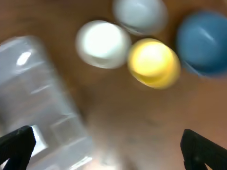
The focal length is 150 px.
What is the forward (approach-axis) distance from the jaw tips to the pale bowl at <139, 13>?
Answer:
roughly 41.7 cm
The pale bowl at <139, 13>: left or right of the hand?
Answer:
right
